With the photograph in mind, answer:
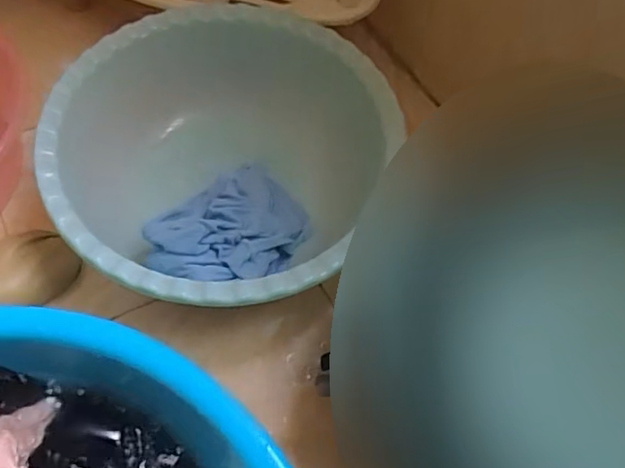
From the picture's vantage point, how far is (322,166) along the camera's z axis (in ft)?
2.214

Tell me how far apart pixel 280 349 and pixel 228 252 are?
0.395 feet

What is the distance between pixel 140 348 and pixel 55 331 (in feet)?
0.215

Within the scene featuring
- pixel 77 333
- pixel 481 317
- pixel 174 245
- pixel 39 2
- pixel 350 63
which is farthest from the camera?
pixel 39 2

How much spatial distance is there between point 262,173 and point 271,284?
0.223 m

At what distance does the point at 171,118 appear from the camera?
679 millimetres

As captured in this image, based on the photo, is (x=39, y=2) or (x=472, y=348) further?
(x=39, y=2)

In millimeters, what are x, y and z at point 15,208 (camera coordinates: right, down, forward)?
(-352, -30, 649)

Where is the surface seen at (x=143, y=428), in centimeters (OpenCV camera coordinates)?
(-13.7, 15.7, 45.8)

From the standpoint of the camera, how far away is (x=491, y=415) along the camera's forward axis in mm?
452

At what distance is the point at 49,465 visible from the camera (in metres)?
0.434

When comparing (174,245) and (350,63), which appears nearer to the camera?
(174,245)

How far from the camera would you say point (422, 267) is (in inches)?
18.42

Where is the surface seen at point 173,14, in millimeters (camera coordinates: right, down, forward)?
(-167, -263, 665)

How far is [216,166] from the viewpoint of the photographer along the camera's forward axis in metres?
0.697

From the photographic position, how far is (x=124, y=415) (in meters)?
0.457

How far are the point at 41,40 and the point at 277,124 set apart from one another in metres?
0.374

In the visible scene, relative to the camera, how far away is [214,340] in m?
0.614

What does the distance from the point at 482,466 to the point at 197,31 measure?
0.535 meters

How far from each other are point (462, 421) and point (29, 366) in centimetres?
34.5

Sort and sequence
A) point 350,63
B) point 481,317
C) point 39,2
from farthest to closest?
point 39,2 → point 350,63 → point 481,317

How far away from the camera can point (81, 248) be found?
20.19 inches

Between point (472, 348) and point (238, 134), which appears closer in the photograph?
point (472, 348)
